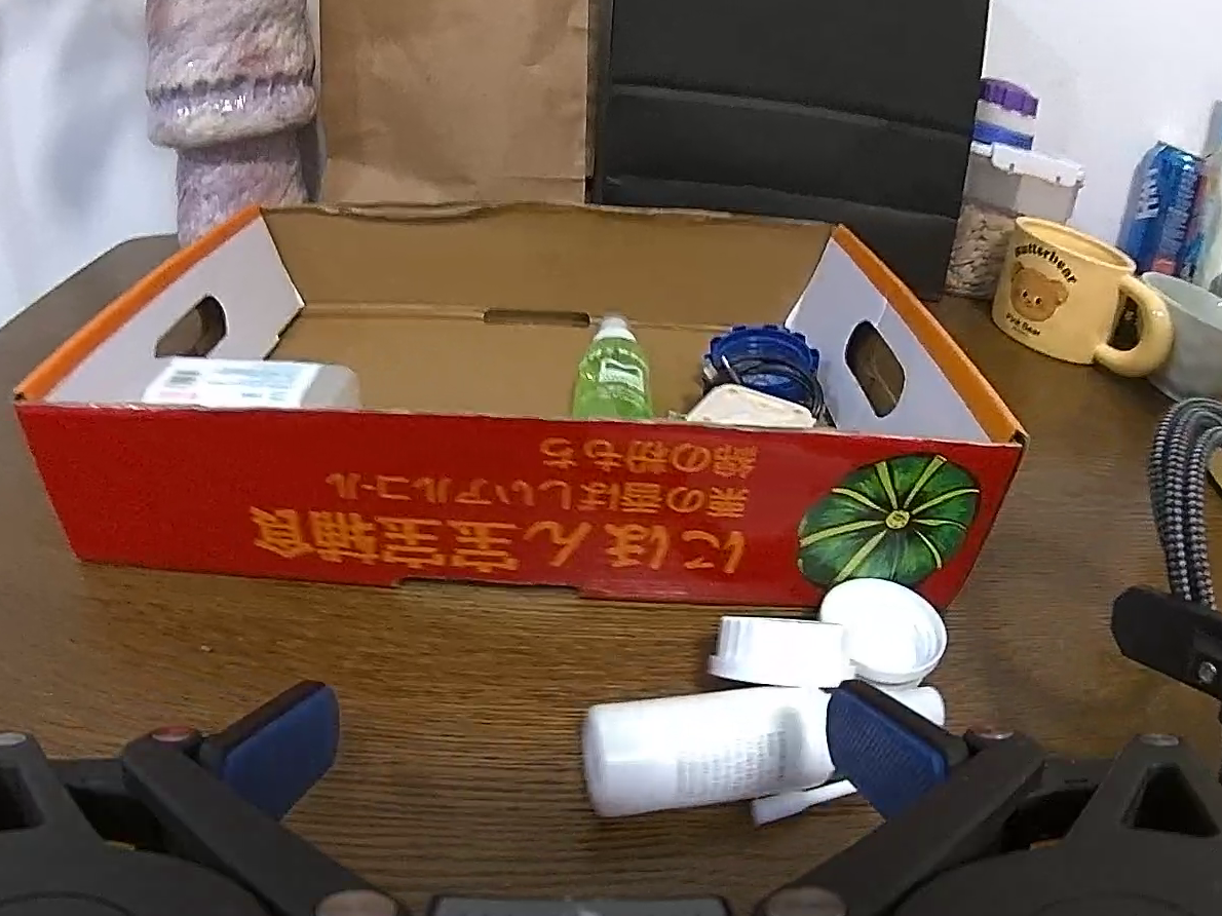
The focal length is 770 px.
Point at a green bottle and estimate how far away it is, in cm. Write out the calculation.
Position in the image: (612, 374)
Opposite edges: (577, 366), (649, 368)
Size in pixels = √((649 − 577)² + (368 − 366)²) = 72 px
Real size ≈ 3.0 cm
Depth = focal length × real size ÷ size in pixels = 770 × 3.0 ÷ 72 = 32.1 cm
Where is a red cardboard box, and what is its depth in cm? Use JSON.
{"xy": [425, 523], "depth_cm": 22.3}
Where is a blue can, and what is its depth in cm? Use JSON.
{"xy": [1159, 210], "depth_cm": 50.8}
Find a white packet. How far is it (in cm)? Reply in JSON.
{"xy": [251, 384], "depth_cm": 21.9}
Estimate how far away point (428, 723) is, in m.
0.203
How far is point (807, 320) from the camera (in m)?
0.396
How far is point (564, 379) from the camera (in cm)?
36.6
